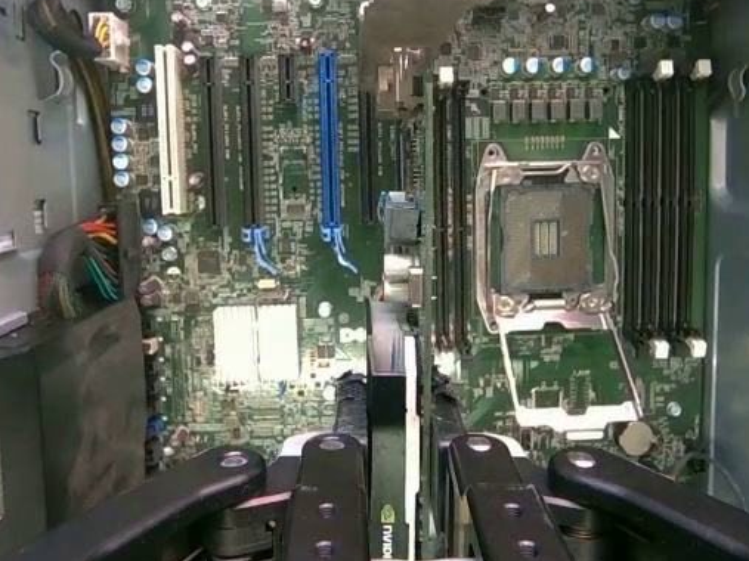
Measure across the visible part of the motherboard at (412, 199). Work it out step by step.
True size ≈ 30.8 cm
Edge pixels: (133, 199), (702, 199)
Size in the image = 702 − 133 = 569 px
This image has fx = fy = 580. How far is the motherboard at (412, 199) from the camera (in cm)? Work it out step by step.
Distance = focal length × true size ÷ size in the image = 580 × 30.8 ÷ 569 = 31.4 cm
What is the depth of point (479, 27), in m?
0.308
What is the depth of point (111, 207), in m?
0.289
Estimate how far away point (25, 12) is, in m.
0.243
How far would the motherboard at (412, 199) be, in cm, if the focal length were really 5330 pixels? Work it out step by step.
Distance = focal length × true size ÷ size in the image = 5330 × 30.8 ÷ 569 = 288.5 cm
